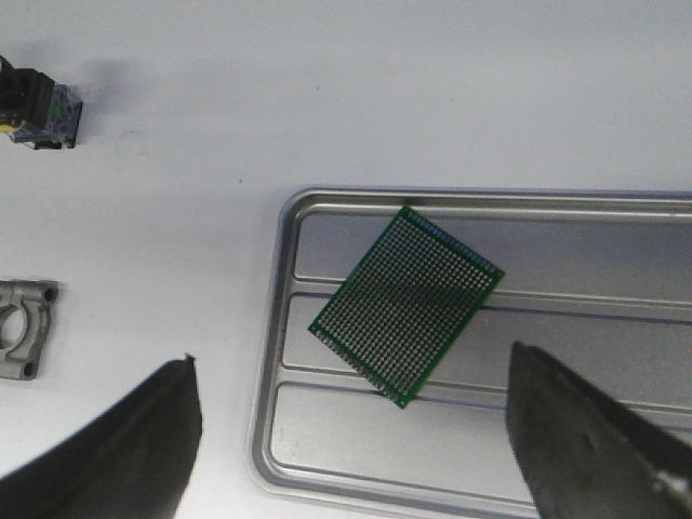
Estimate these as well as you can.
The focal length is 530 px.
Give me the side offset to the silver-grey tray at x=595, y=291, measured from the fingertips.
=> 11.0 cm to the right
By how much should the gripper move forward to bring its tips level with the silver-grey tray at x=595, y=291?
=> about 12.3 cm
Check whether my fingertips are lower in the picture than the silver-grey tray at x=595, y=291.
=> yes
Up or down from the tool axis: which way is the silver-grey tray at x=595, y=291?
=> down
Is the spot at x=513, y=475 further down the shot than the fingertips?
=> yes
